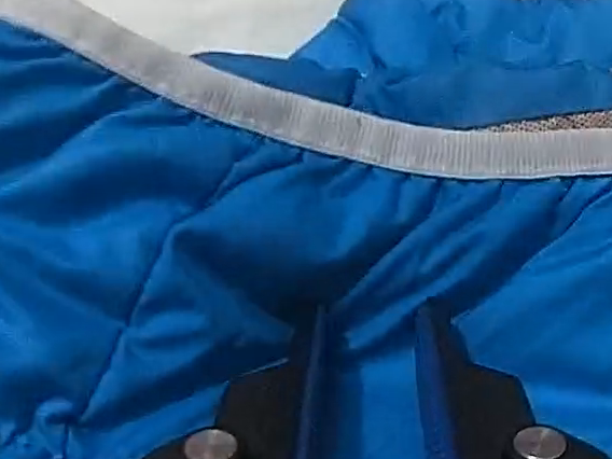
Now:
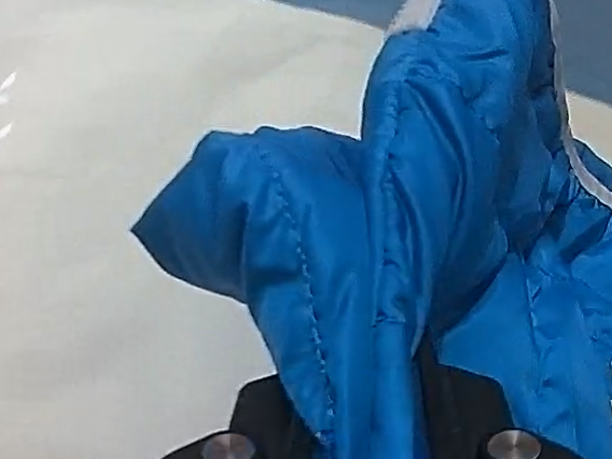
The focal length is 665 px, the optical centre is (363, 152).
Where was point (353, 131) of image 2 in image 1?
hidden
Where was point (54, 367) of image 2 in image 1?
out of view
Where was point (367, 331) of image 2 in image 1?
moved
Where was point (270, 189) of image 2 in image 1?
moved
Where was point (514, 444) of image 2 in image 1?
on the gripper
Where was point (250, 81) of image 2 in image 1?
hidden
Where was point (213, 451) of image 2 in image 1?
on the gripper
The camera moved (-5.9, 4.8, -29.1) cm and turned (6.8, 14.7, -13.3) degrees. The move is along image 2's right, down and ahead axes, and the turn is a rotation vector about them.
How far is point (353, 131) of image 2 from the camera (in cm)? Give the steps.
Same point in image 1: hidden, so can't triangulate
Depth by eye ~ 42.3 cm
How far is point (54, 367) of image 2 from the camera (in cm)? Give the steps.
Same point in image 1: out of view, so can't triangulate
Depth by eye ~ 26.7 cm
